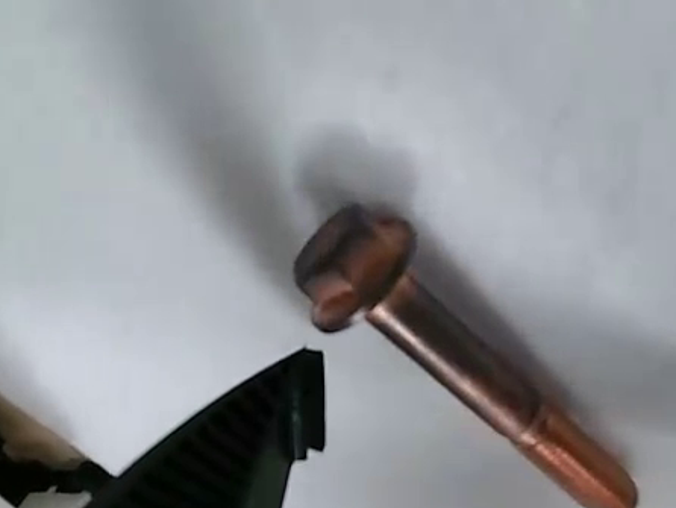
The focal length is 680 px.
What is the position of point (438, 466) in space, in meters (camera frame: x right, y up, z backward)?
(0.020, -0.043, -0.138)

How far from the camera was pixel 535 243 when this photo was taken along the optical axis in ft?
0.329

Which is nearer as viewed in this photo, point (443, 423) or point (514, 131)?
point (514, 131)

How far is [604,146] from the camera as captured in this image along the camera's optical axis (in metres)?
0.088

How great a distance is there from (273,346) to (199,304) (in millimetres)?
17

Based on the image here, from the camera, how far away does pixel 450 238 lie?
4.13 inches

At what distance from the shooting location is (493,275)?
0.106 metres

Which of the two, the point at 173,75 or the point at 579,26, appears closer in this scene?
the point at 579,26

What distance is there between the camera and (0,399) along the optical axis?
0.185 metres

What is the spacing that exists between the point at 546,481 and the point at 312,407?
0.048 metres

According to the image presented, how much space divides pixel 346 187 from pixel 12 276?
0.084 m

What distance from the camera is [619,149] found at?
88mm

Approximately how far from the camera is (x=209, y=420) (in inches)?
4.23

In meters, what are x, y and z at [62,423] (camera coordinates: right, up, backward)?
(-0.071, -0.044, -0.178)

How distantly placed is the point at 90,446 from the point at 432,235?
12.1cm

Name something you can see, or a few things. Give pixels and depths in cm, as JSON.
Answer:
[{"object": "bolt", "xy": [466, 357], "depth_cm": 11.1}]

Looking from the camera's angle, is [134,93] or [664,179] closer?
[664,179]

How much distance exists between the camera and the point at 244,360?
0.139 metres
